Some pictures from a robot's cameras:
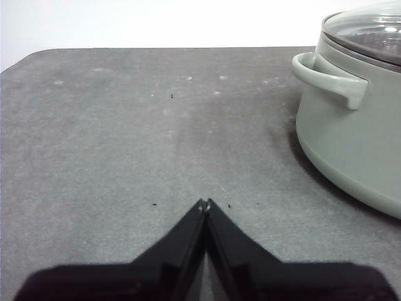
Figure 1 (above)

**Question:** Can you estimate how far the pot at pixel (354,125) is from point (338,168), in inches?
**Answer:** about 1.8 inches

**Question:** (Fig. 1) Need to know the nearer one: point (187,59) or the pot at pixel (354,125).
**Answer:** the pot at pixel (354,125)

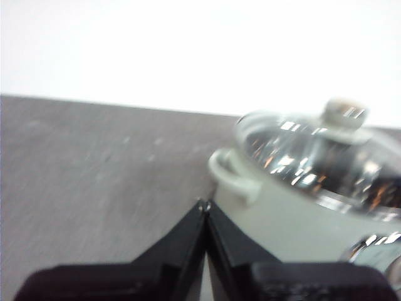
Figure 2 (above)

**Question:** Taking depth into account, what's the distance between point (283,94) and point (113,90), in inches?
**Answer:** about 19.1 inches

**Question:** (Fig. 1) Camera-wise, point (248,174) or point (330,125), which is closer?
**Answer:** point (330,125)

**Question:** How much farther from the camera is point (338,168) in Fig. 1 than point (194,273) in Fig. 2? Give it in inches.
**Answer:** 6.3 inches

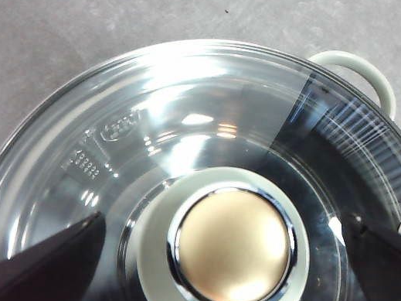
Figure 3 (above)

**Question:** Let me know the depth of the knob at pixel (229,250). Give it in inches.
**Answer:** about 4.8 inches

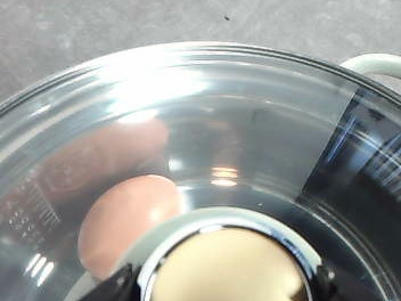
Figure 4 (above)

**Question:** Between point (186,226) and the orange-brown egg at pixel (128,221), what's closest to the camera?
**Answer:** point (186,226)

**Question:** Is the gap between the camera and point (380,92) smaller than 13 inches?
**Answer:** yes

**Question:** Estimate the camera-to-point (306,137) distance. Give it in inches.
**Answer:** about 9.1 inches

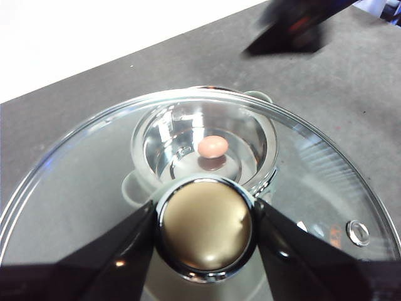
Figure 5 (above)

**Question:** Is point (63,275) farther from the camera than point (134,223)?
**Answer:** no

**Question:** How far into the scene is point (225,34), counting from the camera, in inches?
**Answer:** about 34.5 inches

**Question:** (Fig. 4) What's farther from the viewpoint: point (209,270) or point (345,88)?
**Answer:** point (345,88)

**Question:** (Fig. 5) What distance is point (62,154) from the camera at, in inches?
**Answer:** about 7.2 inches

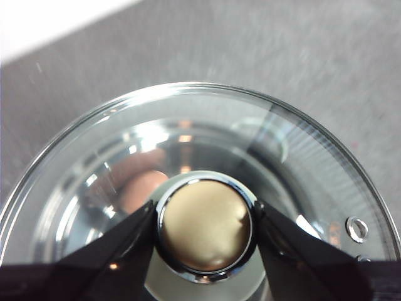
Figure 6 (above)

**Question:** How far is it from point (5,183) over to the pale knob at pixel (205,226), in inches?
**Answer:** about 16.1 inches

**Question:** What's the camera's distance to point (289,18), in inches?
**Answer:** about 24.4 inches

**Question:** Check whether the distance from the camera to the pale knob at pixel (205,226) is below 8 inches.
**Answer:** yes

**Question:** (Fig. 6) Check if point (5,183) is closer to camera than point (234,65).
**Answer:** yes

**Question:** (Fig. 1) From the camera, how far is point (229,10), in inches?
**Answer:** about 26.8 inches

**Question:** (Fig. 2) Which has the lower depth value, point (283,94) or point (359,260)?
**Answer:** point (359,260)

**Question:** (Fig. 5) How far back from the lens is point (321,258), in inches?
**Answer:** about 3.1 inches

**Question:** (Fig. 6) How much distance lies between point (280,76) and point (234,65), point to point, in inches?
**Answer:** about 3.4 inches

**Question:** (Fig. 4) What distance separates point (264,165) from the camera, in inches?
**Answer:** about 9.6 inches

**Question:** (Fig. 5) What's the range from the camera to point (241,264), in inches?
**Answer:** about 4.2 inches

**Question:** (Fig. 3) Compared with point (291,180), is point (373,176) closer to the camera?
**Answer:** yes

